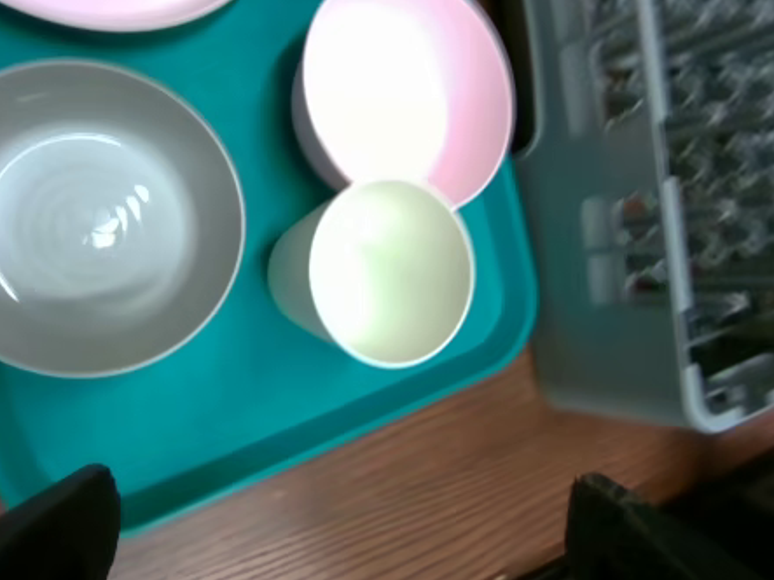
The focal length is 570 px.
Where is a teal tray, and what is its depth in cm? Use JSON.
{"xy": [201, 423], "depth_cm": 27.9}
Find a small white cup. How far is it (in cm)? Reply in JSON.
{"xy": [373, 264], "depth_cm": 29.8}
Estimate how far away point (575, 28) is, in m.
0.305
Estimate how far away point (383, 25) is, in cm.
30.8
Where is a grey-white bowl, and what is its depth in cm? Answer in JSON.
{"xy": [74, 200], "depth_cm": 25.1}
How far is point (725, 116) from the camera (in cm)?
42.2
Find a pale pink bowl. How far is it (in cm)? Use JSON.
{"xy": [404, 89], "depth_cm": 32.3}
